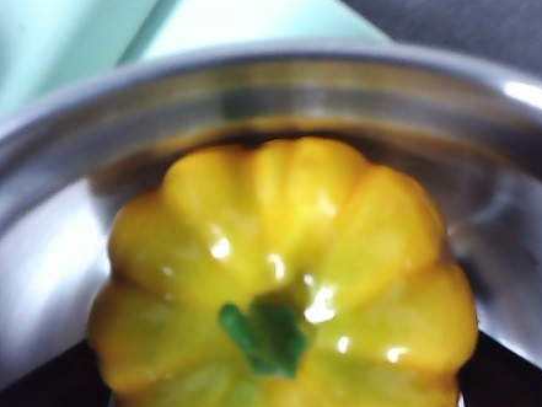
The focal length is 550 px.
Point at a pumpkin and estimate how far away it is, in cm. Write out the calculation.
Position in the image: (280, 326)
Edges: (90, 325), (476, 320)
Apparent size = sqrt((476 - 90)^2 + (325 - 320)^2) = 386 px
Actual size ≈ 6.6 cm
Depth = focal length * actual size / apparent size = 550 * 6.6 / 386 = 9.4 cm
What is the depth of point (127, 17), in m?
0.119
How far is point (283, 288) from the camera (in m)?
0.092
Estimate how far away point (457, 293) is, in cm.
9.3
